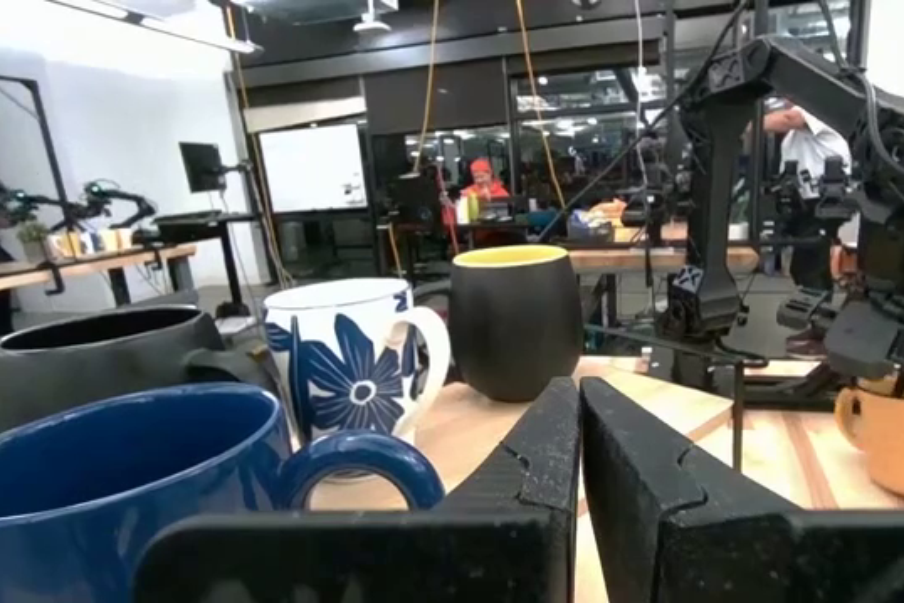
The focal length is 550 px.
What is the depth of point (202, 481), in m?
0.150
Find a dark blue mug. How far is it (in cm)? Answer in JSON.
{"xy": [157, 456], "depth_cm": 20.0}
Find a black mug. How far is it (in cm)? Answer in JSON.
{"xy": [68, 363], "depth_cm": 19.7}
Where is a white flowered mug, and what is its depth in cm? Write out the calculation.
Location: (343, 325)
Opposite edges: (276, 361), (449, 361)
Span in pixels = 449 - 276 = 173 px
Physical span ≈ 9.1 cm
Distance = focal length * physical span / span in pixels = 550 * 9.1 / 173 = 28.9 cm
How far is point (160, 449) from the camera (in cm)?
20.1
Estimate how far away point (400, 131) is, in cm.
488.4
